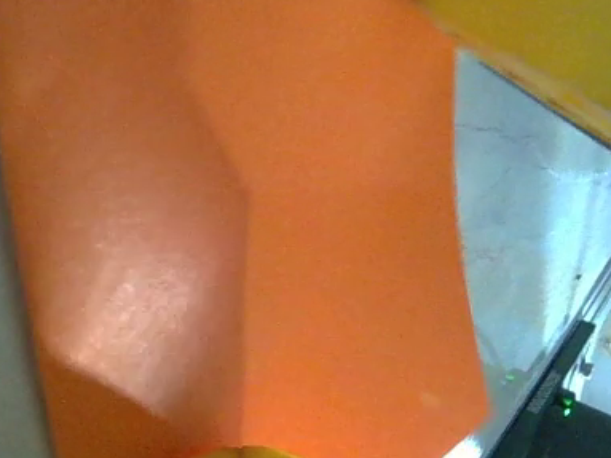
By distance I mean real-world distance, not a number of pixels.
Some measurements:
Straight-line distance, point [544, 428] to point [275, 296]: 315 mm.
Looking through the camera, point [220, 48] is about 68 mm away.
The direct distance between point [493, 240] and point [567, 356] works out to 252 mm.
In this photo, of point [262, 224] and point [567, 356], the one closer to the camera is point [262, 224].
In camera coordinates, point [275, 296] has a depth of 92 mm.
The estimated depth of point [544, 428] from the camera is 358 mm.
